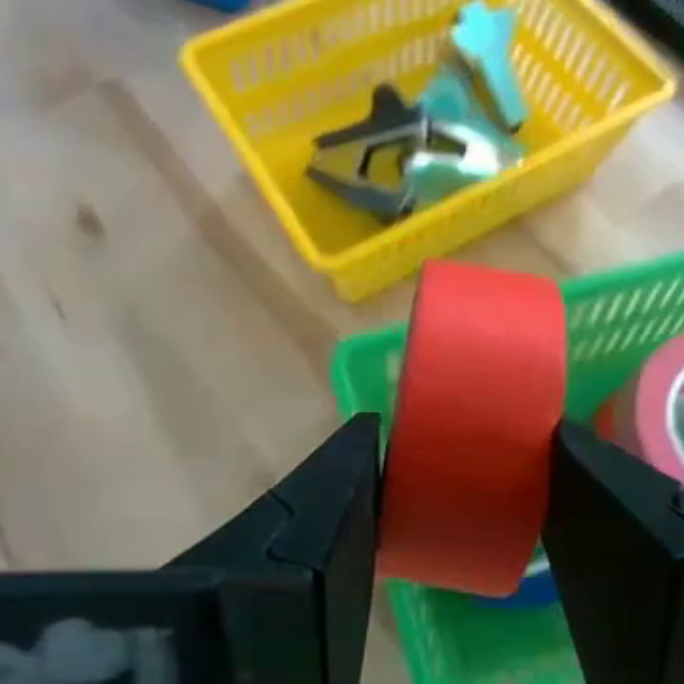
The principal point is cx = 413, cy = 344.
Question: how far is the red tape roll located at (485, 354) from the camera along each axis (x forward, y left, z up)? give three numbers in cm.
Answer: 10.1, -1.2, -0.2

